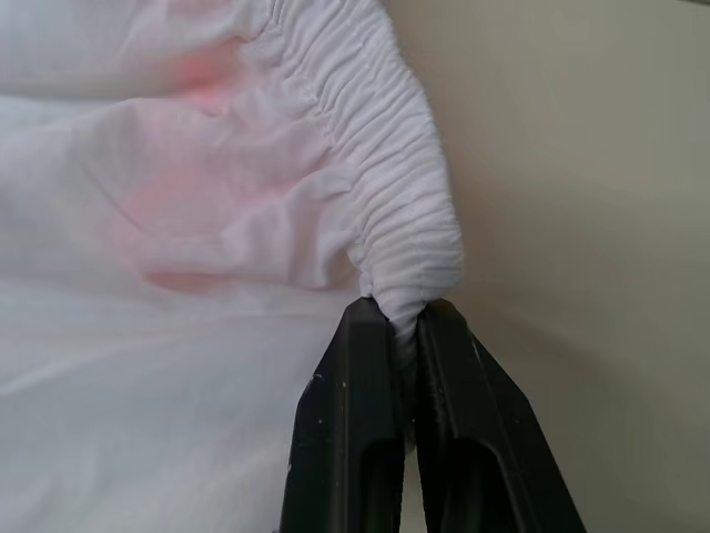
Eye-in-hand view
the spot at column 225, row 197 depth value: 10.3cm.
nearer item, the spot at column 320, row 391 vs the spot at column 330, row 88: The spot at column 320, row 391.
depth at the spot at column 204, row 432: 9.0cm.
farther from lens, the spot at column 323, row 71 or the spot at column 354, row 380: The spot at column 323, row 71.
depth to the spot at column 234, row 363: 9.3cm.
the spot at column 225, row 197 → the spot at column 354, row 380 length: 5.8cm.
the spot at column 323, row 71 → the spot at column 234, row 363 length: 6.5cm.
